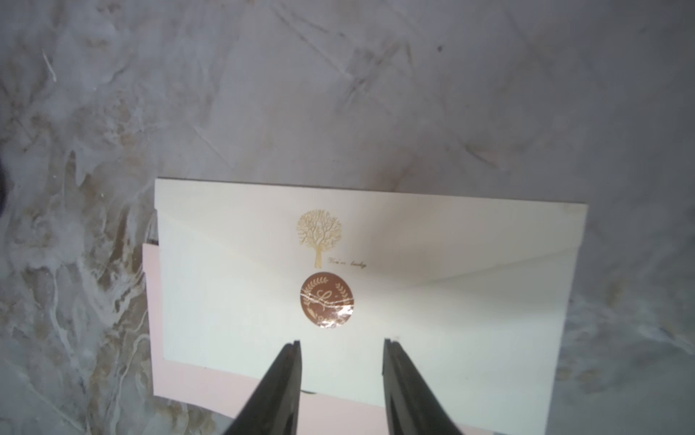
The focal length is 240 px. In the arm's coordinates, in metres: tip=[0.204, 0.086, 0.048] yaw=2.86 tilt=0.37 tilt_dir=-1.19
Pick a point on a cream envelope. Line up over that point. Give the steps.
Cream envelope: pixel (413, 264)
Spot straight below the gripper: (360, 304)
Error right in the image ≈ 0.026 m
Error up in the image ≈ 0.024 m
Image right, in the arm's axes = (cos(yaw), sin(yaw)) = (cos(2.86), sin(2.86)) = (-0.961, 0.278)
Image up, in the arm's axes = (-sin(yaw), cos(yaw)) = (-0.278, -0.961)
Move = error right · image right + error up · image up = 0.026 · (-0.961, 0.278) + 0.024 · (-0.278, -0.961) = (-0.032, -0.016) m
Target = tip + move = (0.204, 0.086) + (-0.032, -0.016) = (0.172, 0.070) m
Length of the move = √((-0.032)² + (-0.016)²) = 0.036 m
Lined up before the move (within 0.02 m)? 0.036 ≥ 0.02, so no
